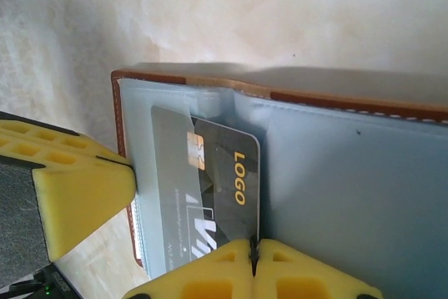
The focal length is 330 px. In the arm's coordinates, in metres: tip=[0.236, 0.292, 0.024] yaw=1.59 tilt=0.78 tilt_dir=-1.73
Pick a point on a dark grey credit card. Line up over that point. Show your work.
Dark grey credit card: at (224, 172)
Spot straight below the gripper: (287, 235)
Error right in the image ≈ -0.015 m
Error up in the image ≈ 0.021 m
Image right, in the arm's axes = (cos(yaw), sin(yaw)) = (cos(1.59), sin(1.59)) = (-0.019, 1.000)
Image up, in the arm's axes = (-sin(yaw), cos(yaw)) = (-1.000, -0.019)
Move = error right × image right + error up × image up = -0.015 × (-0.019, 1.000) + 0.021 × (-1.000, -0.019) = (-0.021, -0.015) m
Target = tip + move = (0.236, 0.292) + (-0.021, -0.015) = (0.215, 0.277) m
Distance to move = √((-0.021)² + (-0.015)²) = 0.026 m
Lined up already (within 0.02 m)? 0.026 ≥ 0.02, so no
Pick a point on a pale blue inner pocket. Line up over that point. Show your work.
Pale blue inner pocket: at (387, 197)
Spot straight below the gripper: (287, 235)
Error right in the image ≈ 0.032 m
Error up in the image ≈ 0.028 m
Image right, in the arm's axes = (cos(yaw), sin(yaw)) = (cos(1.59), sin(1.59)) = (-0.019, 1.000)
Image up, in the arm's axes = (-sin(yaw), cos(yaw)) = (-1.000, -0.019)
Move = error right × image right + error up × image up = 0.032 × (-0.019, 1.000) + 0.028 × (-1.000, -0.019) = (-0.029, 0.031) m
Target = tip + move = (0.236, 0.292) + (-0.029, 0.031) = (0.207, 0.323) m
Distance to move = √((-0.029)² + 0.031²) = 0.042 m
Lined up already (within 0.02 m)? 0.042 ≥ 0.02, so no
